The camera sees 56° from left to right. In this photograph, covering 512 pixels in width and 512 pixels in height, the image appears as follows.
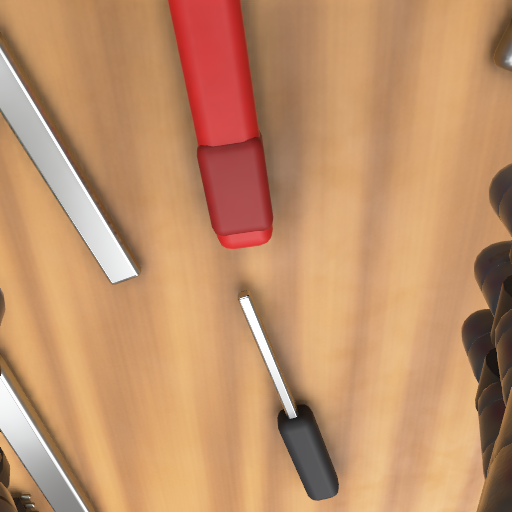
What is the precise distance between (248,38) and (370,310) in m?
0.17

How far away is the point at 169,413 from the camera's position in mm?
343

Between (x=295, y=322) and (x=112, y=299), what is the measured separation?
115 mm

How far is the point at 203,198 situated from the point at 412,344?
0.17 meters

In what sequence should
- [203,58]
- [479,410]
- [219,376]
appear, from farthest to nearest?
[219,376]
[203,58]
[479,410]

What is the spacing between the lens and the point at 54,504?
0.38 metres

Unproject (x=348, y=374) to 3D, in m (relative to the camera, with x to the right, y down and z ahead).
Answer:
(0.063, 0.081, 0.329)

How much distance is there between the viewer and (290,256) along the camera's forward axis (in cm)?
28.2

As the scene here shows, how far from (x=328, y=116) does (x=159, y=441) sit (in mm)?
262

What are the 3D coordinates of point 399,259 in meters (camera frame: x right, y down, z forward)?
(0.085, 0.002, 0.285)

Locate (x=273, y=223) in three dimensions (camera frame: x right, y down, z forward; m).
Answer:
(0.010, -0.018, 0.271)

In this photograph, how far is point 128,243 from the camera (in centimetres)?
27.5

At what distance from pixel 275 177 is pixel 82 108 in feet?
0.34

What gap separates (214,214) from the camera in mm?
237

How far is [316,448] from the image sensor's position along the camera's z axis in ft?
1.10

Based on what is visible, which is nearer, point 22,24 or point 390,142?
point 22,24

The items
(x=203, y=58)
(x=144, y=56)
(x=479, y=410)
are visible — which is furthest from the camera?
(x=144, y=56)

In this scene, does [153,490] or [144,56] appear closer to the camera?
[144,56]

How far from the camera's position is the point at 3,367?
0.31 metres

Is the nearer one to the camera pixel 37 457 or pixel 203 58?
pixel 203 58

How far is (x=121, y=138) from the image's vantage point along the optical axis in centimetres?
24.5

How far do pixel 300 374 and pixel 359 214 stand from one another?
0.402ft

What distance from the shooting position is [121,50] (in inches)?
8.84
